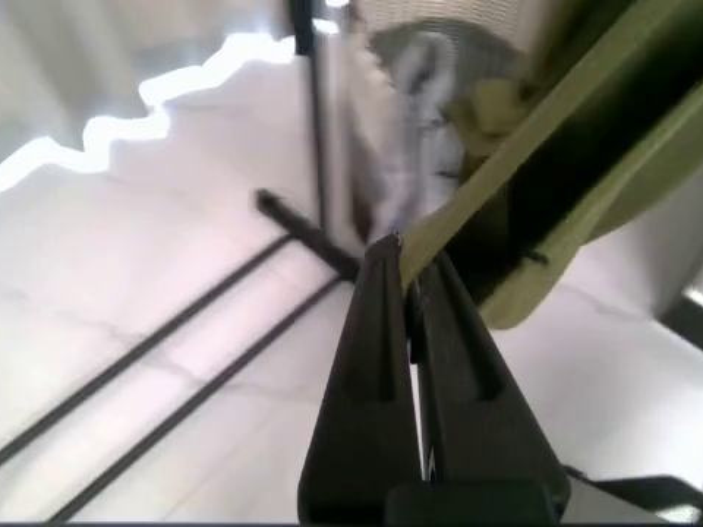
Q1. How much distance lies between the point at (290, 126) and the point at (257, 425), point to point?
1. 0.72m 2. 1.27m
A1. 1

Q2. How far does the point at (236, 198) lie from the point of view of this shot?
1. 0.68m 2. 1.04m
A2. 2

Q3. More than 0.9m between the camera and the point at (290, 126)?
1. No 2. Yes
A3. 2

Q4. Camera-to-point at (692, 330) range?
1. 1.35m 2. 0.81m
A4. 2

